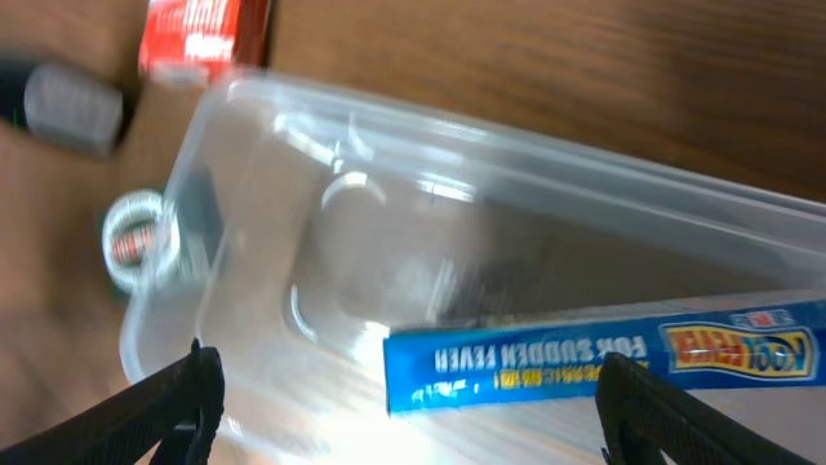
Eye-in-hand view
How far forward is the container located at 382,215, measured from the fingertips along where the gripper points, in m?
0.157 m in the pointing direction.
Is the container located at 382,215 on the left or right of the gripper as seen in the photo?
Easy: left.
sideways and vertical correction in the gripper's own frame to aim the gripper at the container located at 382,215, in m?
The gripper should go 0.017 m to the left and 0.023 m down.
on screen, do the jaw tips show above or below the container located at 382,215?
In the frame, the jaw tips are below the container located at 382,215.
